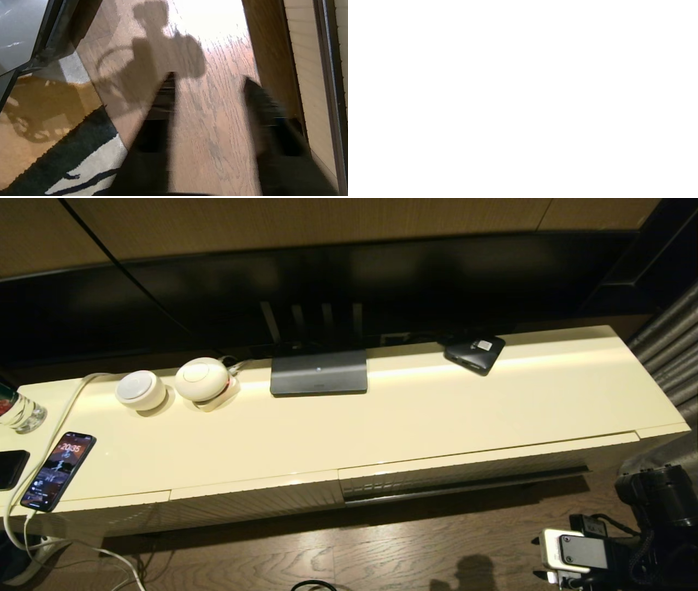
Estimate the depth separation of pixel (60, 84) relative to pixel (33, 36). (Unit: centimeters) Leave out the unit.
27.0
Pixel (33, 36) to the patterned rug at pixel (66, 176), how far, in centimeters? Leave out the unit.
48.0
From the camera, how far is the patterned rug at pixel (66, 176), in centimeters? Leave out the unit.
66.3
Can you tell how far pixel (293, 112) is from the camera, in centimeters? Leave out the unit.
57.2
Is the camera more than 25 centimeters away from pixel (89, 100)?
Yes.
